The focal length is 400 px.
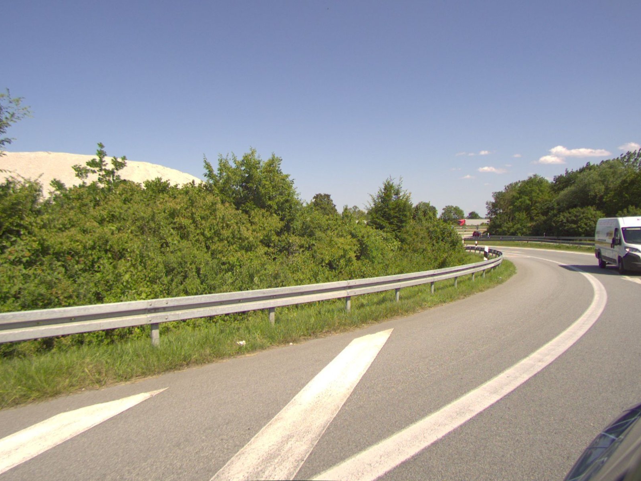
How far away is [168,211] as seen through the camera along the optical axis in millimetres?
10612

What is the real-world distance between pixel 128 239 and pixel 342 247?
7.10 meters

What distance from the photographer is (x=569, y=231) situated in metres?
62.9

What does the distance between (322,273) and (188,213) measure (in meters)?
4.52

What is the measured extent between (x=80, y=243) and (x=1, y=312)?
2.18 m

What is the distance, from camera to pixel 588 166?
73.1m

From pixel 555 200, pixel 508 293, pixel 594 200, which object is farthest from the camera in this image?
pixel 555 200

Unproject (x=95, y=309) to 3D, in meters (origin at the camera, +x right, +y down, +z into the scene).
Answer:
(-4.21, 1.24, 7.19)

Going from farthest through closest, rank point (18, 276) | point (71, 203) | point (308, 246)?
point (308, 246), point (71, 203), point (18, 276)

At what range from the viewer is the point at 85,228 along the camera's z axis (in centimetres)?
837

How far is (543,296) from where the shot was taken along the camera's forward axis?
1113 cm

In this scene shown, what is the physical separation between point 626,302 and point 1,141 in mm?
13810

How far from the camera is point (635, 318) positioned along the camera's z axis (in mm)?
8002

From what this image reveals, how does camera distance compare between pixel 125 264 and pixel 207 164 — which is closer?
pixel 125 264

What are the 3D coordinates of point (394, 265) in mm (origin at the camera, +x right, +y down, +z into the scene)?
(2808, 933, 15518)

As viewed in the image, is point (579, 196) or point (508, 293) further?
point (579, 196)

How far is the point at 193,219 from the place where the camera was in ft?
38.3

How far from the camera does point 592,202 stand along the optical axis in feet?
212

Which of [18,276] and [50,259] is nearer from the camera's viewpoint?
[18,276]

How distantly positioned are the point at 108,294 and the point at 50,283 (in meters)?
1.06

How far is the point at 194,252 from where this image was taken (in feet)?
32.5

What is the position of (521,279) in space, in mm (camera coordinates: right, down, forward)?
(7590, 1442, 15725)

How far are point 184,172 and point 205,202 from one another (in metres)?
26.7
